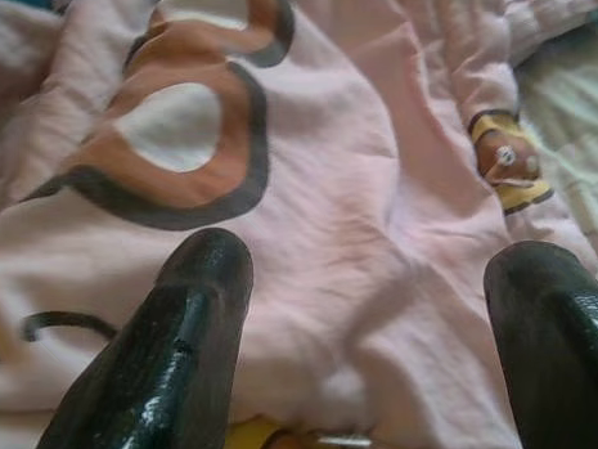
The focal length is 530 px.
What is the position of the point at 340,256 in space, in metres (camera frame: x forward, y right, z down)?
(0.192, 0.016, 0.012)

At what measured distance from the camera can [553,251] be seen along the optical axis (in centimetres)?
8.9

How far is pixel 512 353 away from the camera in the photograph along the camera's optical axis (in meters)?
0.088

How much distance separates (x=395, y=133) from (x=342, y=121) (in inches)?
1.74

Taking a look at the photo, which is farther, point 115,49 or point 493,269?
point 115,49

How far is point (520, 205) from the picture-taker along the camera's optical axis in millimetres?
265

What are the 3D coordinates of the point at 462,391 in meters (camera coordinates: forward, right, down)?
(0.191, 0.062, 0.063)

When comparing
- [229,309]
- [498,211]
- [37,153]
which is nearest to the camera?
[229,309]

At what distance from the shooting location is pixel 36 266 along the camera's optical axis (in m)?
0.148

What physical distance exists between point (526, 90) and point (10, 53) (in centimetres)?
30.7

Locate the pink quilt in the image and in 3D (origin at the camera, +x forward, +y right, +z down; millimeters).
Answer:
(301, 174), at (210, 1, -20)

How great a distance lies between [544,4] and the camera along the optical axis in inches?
13.83

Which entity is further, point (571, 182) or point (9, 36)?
point (571, 182)

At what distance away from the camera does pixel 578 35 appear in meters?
0.396

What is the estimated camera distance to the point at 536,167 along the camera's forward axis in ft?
0.932

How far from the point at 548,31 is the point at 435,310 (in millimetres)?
259

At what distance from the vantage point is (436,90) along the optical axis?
28.9cm

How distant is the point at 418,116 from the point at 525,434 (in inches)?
8.59
